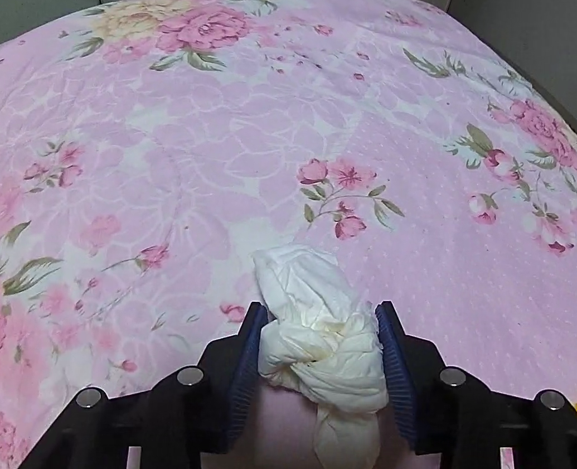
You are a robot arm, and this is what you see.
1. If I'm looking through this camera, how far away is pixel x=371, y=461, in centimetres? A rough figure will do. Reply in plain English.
10 cm or so.
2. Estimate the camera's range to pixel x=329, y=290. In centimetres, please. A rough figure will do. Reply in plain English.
Around 12 cm.
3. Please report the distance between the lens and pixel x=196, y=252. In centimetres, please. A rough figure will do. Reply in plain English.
Around 14 cm.
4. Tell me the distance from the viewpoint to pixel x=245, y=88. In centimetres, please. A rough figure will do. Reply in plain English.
I'd say 20 cm.
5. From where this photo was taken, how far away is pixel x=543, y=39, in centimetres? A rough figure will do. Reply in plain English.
Roughly 138 cm from the viewpoint.
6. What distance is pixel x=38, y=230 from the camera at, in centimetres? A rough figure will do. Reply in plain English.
14 cm.
